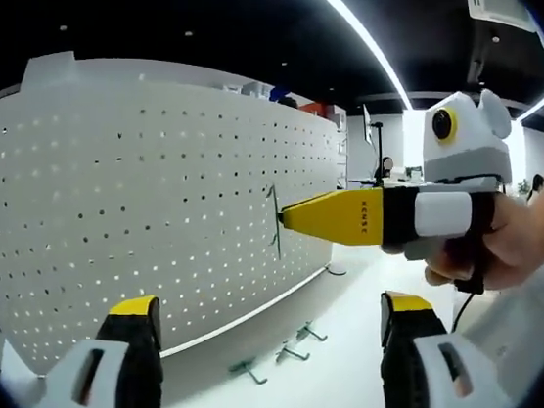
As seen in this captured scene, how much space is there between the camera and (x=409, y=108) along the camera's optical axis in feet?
12.883

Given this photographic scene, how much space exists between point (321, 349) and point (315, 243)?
247 mm

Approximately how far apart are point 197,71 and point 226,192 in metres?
3.065

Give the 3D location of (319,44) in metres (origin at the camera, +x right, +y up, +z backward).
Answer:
(0.711, 2.348, -2.331)

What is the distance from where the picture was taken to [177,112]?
0.207 metres

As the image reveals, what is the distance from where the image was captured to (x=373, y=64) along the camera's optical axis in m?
2.722

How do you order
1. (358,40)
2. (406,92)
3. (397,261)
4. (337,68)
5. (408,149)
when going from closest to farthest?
(397,261)
(358,40)
(337,68)
(406,92)
(408,149)

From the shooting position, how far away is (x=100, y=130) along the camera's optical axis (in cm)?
14.7

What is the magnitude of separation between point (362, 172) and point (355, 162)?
1.012 ft

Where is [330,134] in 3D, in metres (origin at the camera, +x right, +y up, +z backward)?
(0.135, 0.160, -0.447)

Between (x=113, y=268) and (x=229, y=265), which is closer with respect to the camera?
(x=113, y=268)

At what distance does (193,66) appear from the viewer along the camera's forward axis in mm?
2374

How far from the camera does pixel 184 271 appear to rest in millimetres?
242

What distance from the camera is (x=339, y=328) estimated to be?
30.1 centimetres

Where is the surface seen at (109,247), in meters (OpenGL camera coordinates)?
(-0.176, -0.047, -0.170)

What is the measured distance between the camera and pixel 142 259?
0.200 m

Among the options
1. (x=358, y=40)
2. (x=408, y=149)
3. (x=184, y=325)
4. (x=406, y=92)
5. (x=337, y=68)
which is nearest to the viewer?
(x=184, y=325)

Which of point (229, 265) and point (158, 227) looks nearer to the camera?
point (158, 227)

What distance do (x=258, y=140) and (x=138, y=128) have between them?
0.574 feet

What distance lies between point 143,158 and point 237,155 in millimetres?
129

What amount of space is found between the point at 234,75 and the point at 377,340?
362.5cm

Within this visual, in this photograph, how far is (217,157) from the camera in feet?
0.842

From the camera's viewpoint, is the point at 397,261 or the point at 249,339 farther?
the point at 397,261
